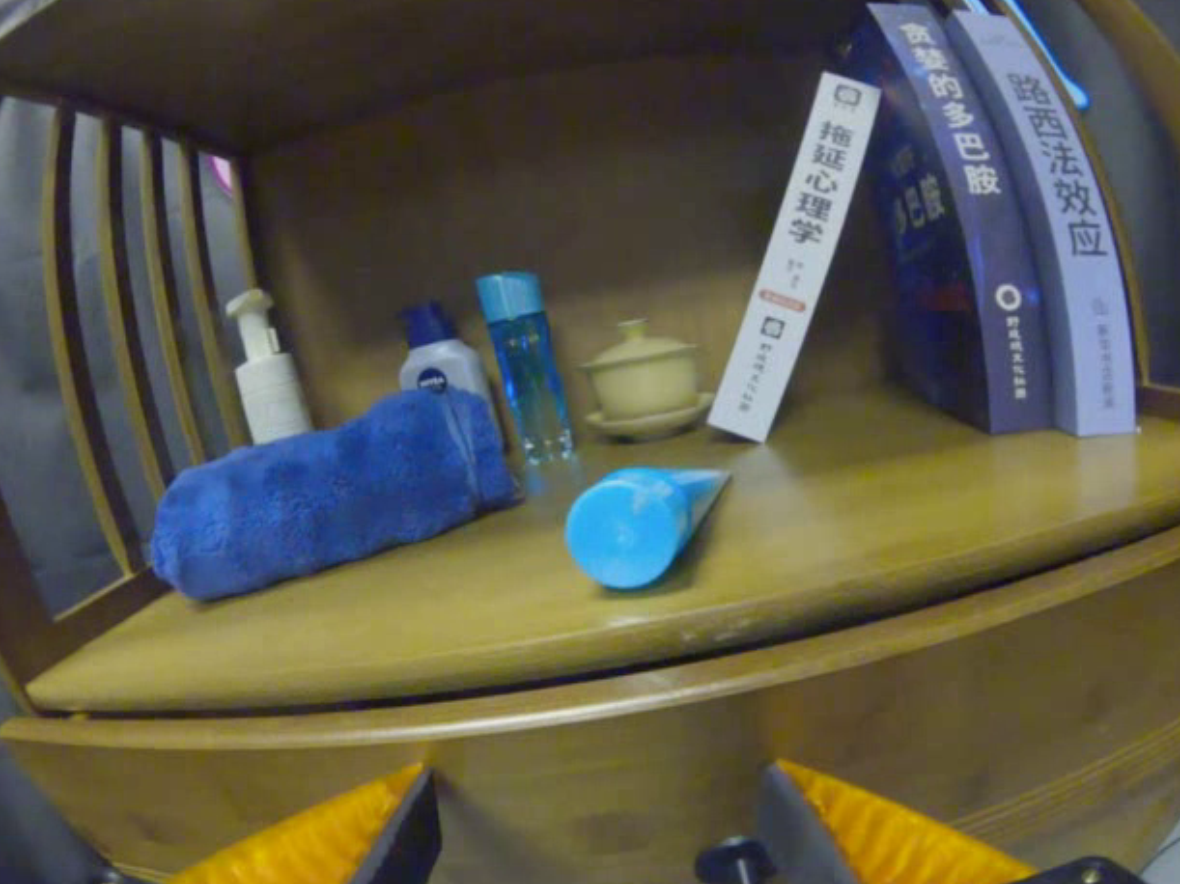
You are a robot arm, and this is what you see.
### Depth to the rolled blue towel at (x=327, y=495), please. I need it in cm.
24.8 centimeters

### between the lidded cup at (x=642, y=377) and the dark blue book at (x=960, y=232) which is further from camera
The lidded cup

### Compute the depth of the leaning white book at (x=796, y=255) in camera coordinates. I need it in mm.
288 millimeters

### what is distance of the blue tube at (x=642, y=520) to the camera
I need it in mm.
168 millimeters

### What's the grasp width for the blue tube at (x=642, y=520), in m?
0.032 meters

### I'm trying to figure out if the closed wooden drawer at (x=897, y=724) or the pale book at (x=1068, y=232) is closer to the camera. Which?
The closed wooden drawer

